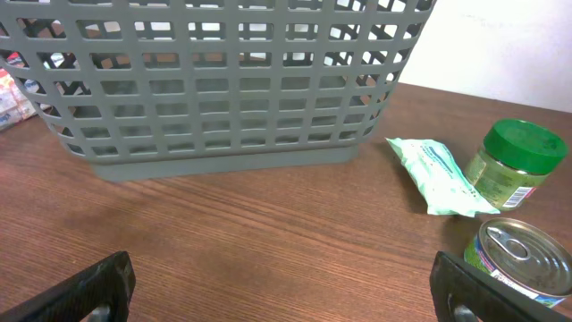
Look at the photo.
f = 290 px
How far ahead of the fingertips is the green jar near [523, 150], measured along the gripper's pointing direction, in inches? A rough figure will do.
Roughly 7 in ahead of the tips.
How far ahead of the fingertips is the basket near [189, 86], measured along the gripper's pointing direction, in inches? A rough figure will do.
Roughly 7 in ahead of the tips.
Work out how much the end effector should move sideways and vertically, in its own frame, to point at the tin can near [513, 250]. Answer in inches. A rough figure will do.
The in-plane displacement from the gripper axis to the tin can near [513, 250] amounts to 8 in to the right and 4 in down.
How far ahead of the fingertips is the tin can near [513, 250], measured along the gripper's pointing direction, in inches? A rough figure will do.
Roughly 5 in ahead of the tips.
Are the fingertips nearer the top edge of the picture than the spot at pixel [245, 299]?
Yes.
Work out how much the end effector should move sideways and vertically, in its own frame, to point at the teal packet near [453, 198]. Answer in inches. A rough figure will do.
It's 7 in to the right and 4 in down.
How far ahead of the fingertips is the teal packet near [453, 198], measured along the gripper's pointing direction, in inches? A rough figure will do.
Roughly 7 in ahead of the tips.
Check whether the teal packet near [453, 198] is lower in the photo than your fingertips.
No.
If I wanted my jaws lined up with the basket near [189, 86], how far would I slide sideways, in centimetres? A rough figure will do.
That's 8 cm to the left.
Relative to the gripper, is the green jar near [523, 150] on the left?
No
